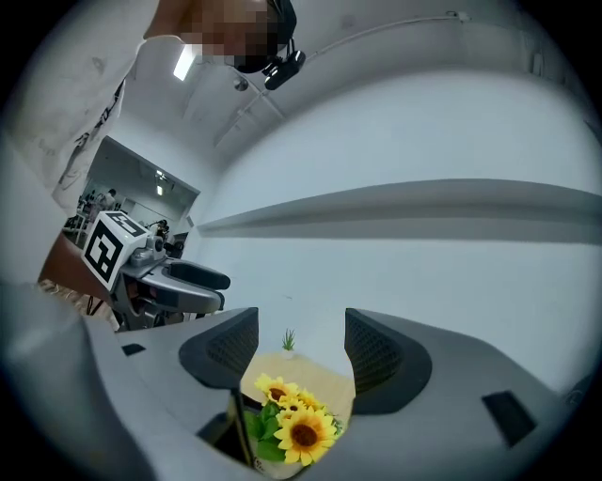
what depth is the surface at column 250, row 116 at
Roughly is fine.
1.7 metres
Find the distance between the surface at column 280, row 219 and the camera. Roughly is fine.
1.0 metres
Tell me how far into the scene the surface at column 210, row 138 sits, measured from the camera. Roughly is fine.
2.4 metres
Tell me how far into the scene the surface at column 197, row 127 sits, measured from the camera. Roughly is fine.
2.2 metres
What is the true 3D distance from the surface at column 277, row 208 to the surface at column 210, row 138? Roughly is fine.
3.1 metres
I'd like the distance from the camera to the surface at column 227, row 274. Roughly is fine.
1.2 metres
Guess how far the surface at column 277, row 208 is from the lens. Roughly is fine.
0.9 metres
